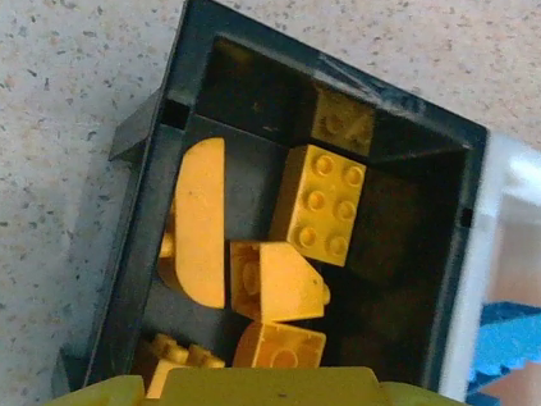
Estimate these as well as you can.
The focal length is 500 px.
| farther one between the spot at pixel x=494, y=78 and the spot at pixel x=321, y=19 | the spot at pixel x=494, y=78 |
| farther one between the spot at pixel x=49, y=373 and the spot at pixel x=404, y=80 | the spot at pixel x=404, y=80 |
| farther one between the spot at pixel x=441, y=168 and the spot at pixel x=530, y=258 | the spot at pixel x=530, y=258 |
